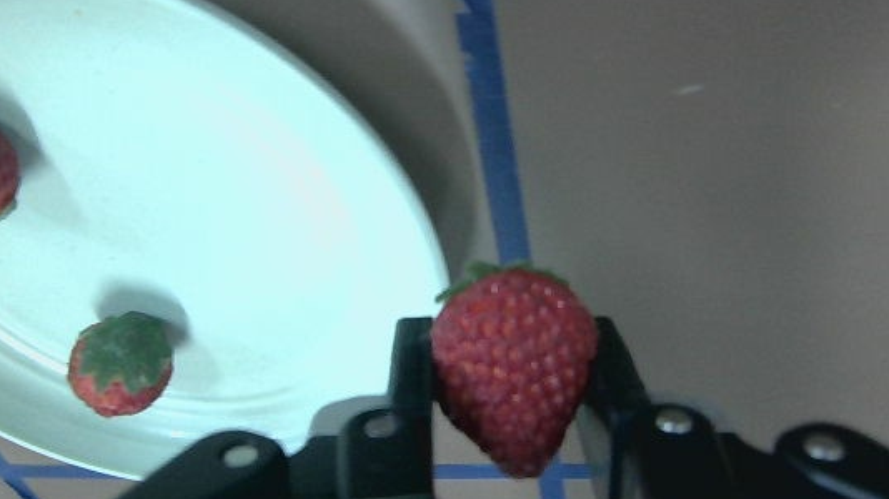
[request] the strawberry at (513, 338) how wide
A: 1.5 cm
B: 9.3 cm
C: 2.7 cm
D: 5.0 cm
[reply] C
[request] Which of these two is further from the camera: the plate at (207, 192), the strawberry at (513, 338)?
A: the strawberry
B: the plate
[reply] B
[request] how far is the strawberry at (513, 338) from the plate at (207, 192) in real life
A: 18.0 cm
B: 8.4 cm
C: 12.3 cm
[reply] C
